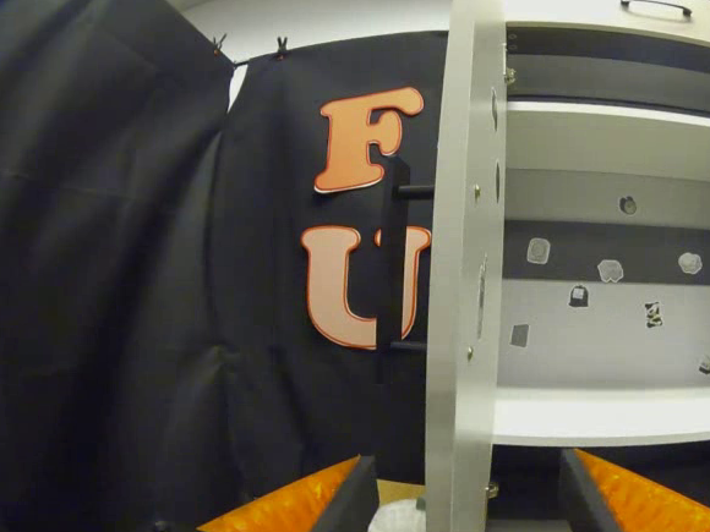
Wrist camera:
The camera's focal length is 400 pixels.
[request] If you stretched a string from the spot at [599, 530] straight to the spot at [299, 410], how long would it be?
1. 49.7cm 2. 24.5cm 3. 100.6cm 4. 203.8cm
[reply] 3
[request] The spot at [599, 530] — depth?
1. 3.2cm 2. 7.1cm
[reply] 2
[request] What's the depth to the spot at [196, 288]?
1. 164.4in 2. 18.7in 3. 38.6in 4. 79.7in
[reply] 3
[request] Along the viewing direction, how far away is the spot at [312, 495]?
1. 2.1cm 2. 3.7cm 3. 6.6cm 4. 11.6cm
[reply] 4
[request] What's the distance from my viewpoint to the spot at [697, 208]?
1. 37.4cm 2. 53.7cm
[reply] 2
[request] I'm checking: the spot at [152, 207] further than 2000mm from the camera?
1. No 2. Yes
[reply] 1
